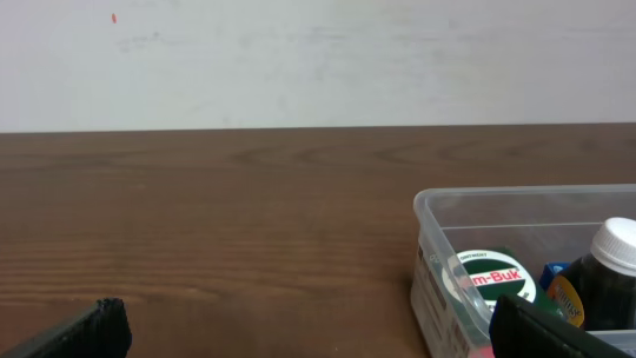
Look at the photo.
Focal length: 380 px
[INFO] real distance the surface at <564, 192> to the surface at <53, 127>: 65.9 centimeters.
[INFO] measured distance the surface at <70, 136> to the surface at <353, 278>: 49.1 centimeters.
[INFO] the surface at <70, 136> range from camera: 56.2 centimeters.
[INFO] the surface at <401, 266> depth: 35.4 centimeters.
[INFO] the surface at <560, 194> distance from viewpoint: 29.5 centimeters.
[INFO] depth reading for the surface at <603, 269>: 22.5 centimeters.
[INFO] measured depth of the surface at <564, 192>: 29.5 centimeters.
